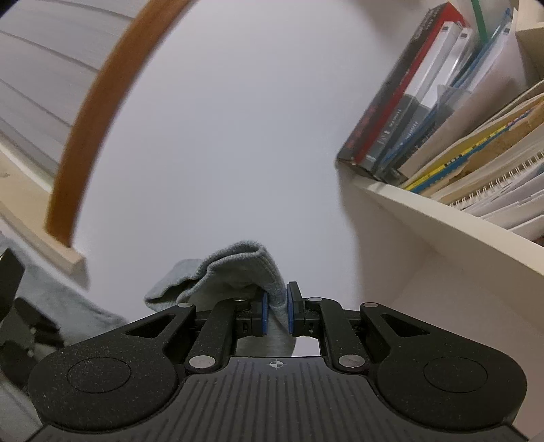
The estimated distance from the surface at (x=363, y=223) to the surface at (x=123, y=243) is 384 millimetres.
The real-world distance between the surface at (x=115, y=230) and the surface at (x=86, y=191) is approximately 83 millimetres.
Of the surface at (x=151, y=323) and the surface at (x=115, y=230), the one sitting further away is the surface at (x=115, y=230).
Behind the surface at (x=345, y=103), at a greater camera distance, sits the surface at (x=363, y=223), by 59 millimetres.
